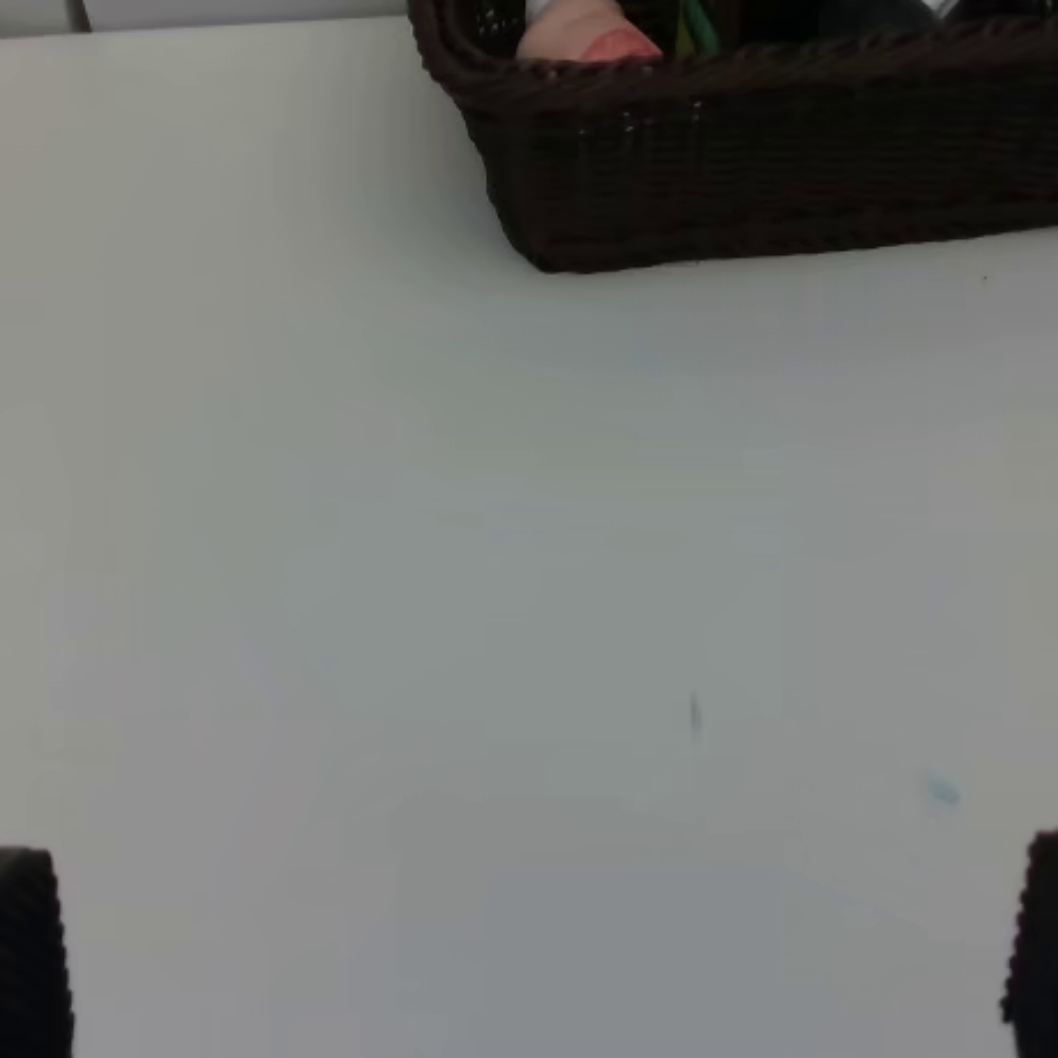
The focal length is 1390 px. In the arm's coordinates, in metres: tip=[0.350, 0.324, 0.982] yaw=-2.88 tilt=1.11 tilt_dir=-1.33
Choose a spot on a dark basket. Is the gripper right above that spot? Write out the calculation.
Dark basket: pixel (807, 141)
Going straight down, the gripper lands: below the picture
Error right in the picture ~ 0.108 m
Error up in the picture ~ 0.341 m
Picture right, in the arm's axes = (cos(yaw), sin(yaw)) = (cos(-2.88), sin(-2.88)) = (-0.966, -0.259)
Picture up, in the arm's axes = (-sin(yaw), cos(yaw)) = (0.259, -0.966)
Move = error right * picture right + error up * picture up = 0.108 * (-0.966, -0.259) + 0.341 * (0.259, -0.966) = (-0.016, -0.357) m
New position = tip + move = (0.350, 0.324) + (-0.016, -0.357) = (0.334, -0.033) m
Length of the move = sqrt((-0.016)**2 + (-0.357)**2) = 0.357 m
Lined up (within 0.02 m)? 0.357 >= 0.02, so no
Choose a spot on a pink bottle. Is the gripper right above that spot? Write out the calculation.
Pink bottle: pixel (586, 31)
Going straight down, the gripper lands: below the picture
Error right in the picture ~ 0.037 m
Error up in the picture ~ 0.393 m
Picture right, in the arm's axes = (cos(yaw), sin(yaw)) = (cos(-2.88), sin(-2.88)) = (-0.966, -0.259)
Picture up, in the arm's axes = (-sin(yaw), cos(yaw)) = (0.259, -0.966)
Move = error right * picture right + error up * picture up = 0.037 * (-0.966, -0.259) + 0.393 * (0.259, -0.966) = (0.066, -0.389) m
New position = tip + move = (0.350, 0.324) + (0.066, -0.389) = (0.416, -0.065) m
Length of the move = sqrt(0.066**2 + (-0.389)**2) = 0.395 m
Lined up (within 0.02 m)? 0.395 >= 0.02, so no
